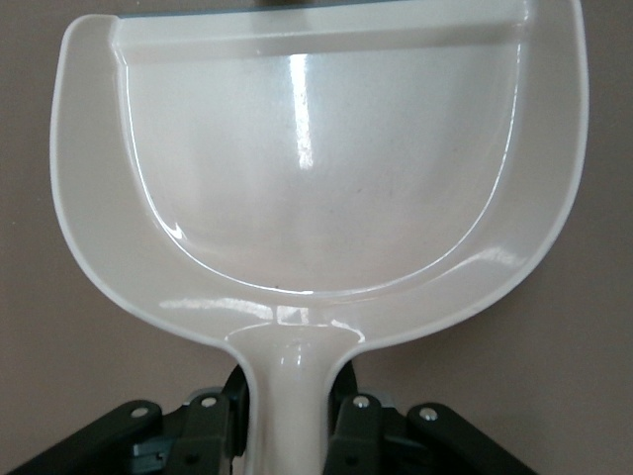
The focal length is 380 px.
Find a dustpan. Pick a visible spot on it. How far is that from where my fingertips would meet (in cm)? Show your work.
Where the fingertips would meet: at (295, 386), depth ≈ 16.4 cm
Dustpan: at (302, 188), depth ≈ 19.8 cm
Ahead = object depth − fingertip depth = 19.8 − 16.4 = 3.4 cm
Right of the fingertips ≈ 0.1 cm
Down from the fingertips ≈ -9.0 cm
Total distance = √(ahead² + right² + down²) = √(3.4² + 0.1² + (-9.0)²) = 9.6 cm
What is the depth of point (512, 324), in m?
0.201
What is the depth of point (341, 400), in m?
0.123
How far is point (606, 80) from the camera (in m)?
0.196
